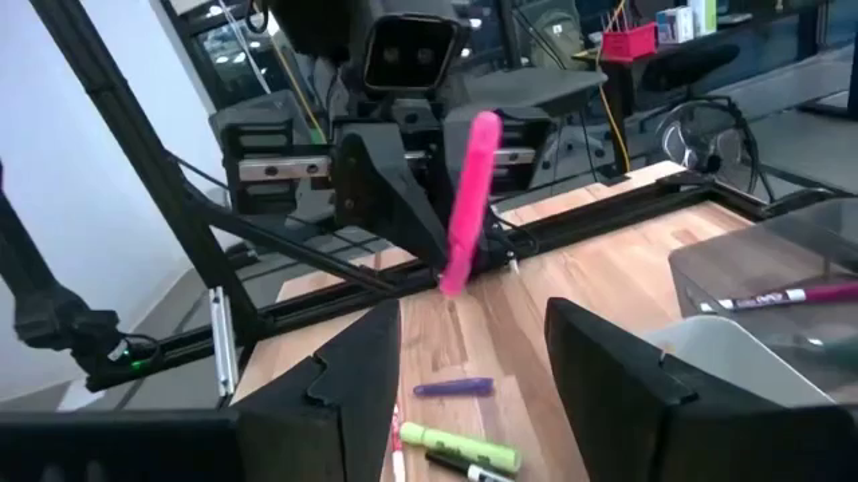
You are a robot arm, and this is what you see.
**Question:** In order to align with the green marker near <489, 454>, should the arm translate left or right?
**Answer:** Right

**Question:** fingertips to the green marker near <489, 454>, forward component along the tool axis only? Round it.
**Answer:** 19 centimetres

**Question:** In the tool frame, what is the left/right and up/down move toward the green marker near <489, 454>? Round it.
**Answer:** 3 centimetres to the right, 24 centimetres down

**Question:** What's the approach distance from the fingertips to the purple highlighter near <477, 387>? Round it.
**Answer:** 27 centimetres

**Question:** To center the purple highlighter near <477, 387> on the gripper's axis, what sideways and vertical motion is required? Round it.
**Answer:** 3 centimetres to the right, 25 centimetres down

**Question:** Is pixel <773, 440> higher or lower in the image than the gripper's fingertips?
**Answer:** Lower

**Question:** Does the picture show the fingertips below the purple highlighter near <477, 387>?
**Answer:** No

